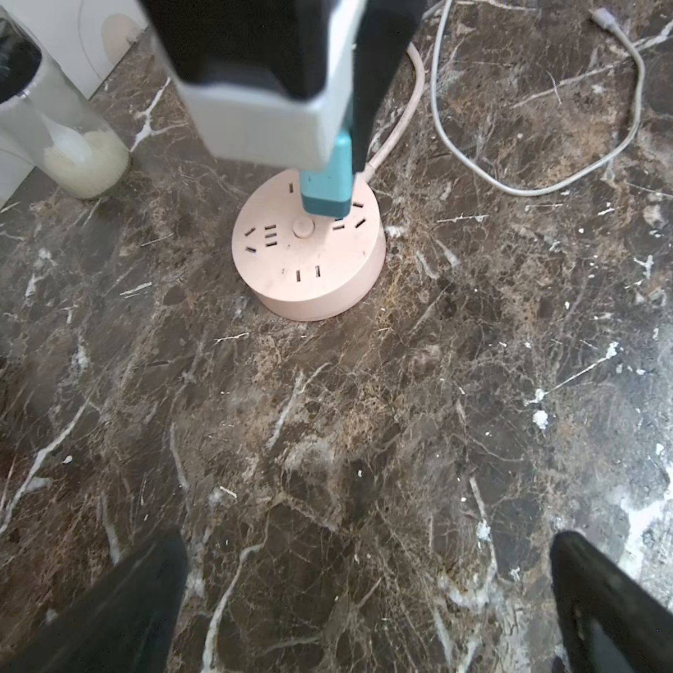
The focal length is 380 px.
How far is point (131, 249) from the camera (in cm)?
30.6
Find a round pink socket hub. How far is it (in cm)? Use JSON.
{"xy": [308, 260], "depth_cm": 23.7}
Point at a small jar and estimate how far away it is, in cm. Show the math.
Pixel: (13, 85)
Edges: (3, 135), (61, 69)
Apparent size = sqrt((61 - 3)^2 + (135 - 69)^2) = 88 px
Actual size ≈ 6.1 cm
Depth = focal length * actual size / apparent size = 380 * 6.1 / 88 = 26.3 cm
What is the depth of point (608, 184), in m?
0.252
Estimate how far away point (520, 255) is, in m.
0.245
